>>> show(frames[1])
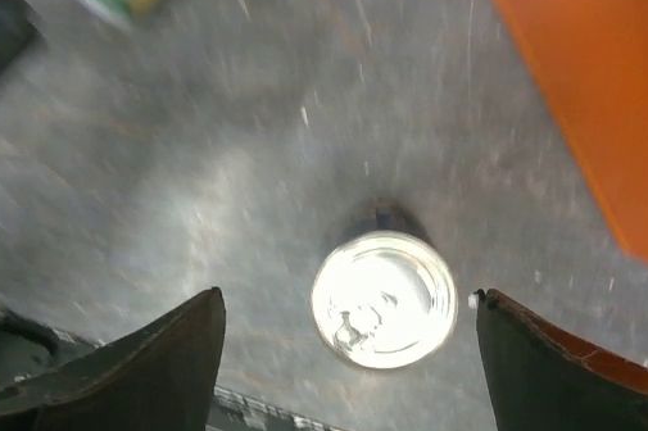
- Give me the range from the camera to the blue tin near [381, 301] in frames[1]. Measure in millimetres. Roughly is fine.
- 293 mm
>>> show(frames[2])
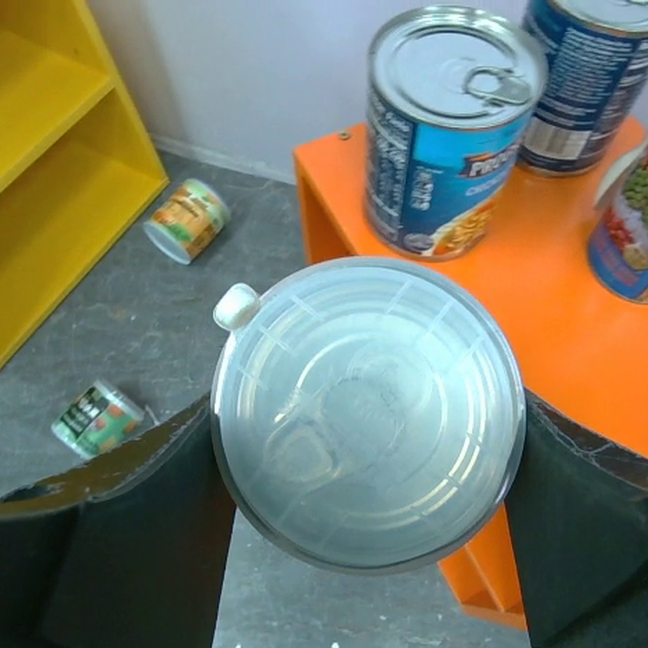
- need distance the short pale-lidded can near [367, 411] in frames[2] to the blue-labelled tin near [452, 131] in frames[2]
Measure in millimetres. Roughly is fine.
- 170 mm
